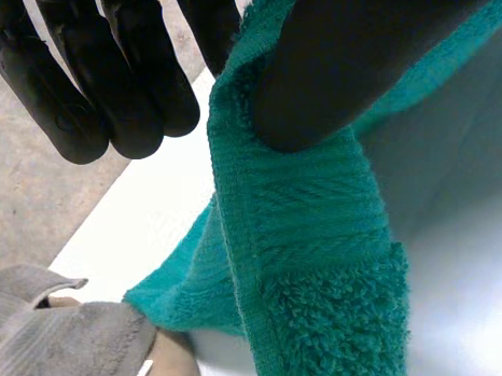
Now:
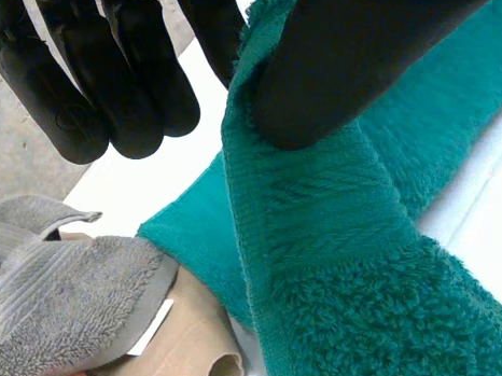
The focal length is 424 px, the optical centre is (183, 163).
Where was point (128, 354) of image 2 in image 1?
out of view
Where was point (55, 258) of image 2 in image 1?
[46, 324]
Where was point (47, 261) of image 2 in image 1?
[39, 328]
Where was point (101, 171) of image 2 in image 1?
[87, 235]
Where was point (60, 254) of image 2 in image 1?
[50, 321]
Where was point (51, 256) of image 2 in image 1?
[42, 323]
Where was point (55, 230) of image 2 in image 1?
[45, 297]
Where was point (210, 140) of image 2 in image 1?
[187, 206]
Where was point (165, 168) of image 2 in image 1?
[147, 232]
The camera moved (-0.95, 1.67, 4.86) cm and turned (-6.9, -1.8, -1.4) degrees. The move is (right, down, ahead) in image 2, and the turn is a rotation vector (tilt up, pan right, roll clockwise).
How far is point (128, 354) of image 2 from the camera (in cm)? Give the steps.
In image 1: out of view, so can't triangulate
Depth by eye ≈ 26.6 cm
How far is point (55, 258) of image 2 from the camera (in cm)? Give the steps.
In image 1: (46, 324)
Lens distortion: small
Without the rotation = (46, 324) rotated by (6.9, 1.8, 1.4) degrees = (62, 264)
Parallax in x = 62 - 55 = 7 px, too small to triangulate
Depth by eye ≈ 28.9 cm
